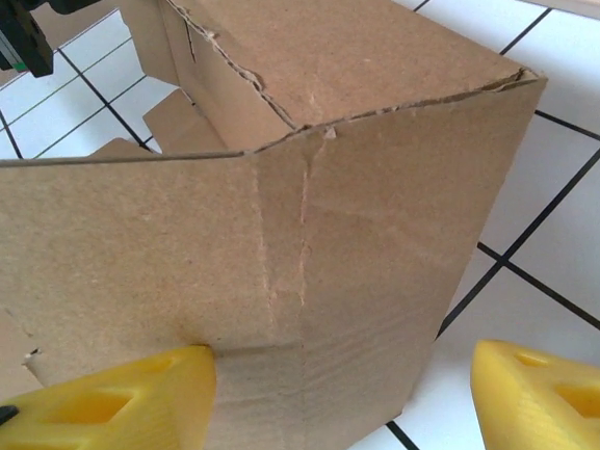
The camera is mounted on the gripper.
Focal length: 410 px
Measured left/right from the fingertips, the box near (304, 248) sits 0.8 centimeters to the left.
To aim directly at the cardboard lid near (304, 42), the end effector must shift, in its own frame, up.
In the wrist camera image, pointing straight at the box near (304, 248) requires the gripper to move up.
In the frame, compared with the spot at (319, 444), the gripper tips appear higher.
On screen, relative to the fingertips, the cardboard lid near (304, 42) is higher.
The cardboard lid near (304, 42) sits 7.4 centimeters from the gripper's fingertips.
